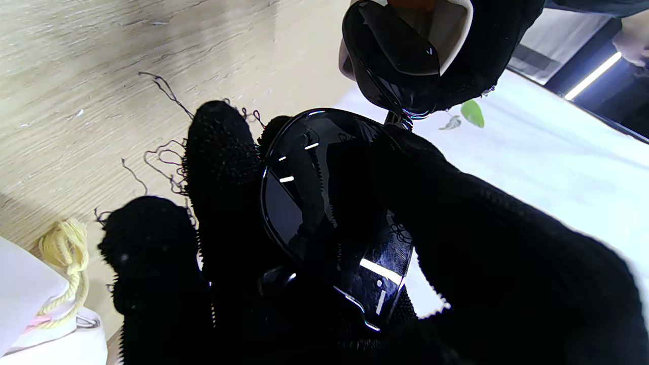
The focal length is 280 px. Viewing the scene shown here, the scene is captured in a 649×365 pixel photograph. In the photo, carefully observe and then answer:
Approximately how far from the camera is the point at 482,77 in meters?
0.15

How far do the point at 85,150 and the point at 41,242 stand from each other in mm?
82

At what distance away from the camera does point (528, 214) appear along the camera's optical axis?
5.9 centimetres

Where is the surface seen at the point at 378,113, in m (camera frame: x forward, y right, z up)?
(0.777, 0.165, 0.192)

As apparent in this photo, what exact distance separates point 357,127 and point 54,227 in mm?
252

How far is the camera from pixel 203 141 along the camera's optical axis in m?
0.09

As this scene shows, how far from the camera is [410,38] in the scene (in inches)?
5.92

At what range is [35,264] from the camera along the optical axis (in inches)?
6.85

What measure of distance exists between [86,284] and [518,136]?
1.01 m

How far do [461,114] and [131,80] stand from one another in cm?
87.9

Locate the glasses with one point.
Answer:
[315,202]

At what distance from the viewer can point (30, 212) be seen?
19.2 cm

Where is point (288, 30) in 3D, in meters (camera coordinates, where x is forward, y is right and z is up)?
(0.358, -0.040, 0.197)

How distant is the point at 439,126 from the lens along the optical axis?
798 mm

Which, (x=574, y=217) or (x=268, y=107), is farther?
(x=574, y=217)

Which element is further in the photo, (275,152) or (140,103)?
(140,103)

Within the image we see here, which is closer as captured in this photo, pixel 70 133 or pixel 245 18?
pixel 70 133

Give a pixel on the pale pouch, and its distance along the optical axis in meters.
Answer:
[459, 35], 0.142 meters

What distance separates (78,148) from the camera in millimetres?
199
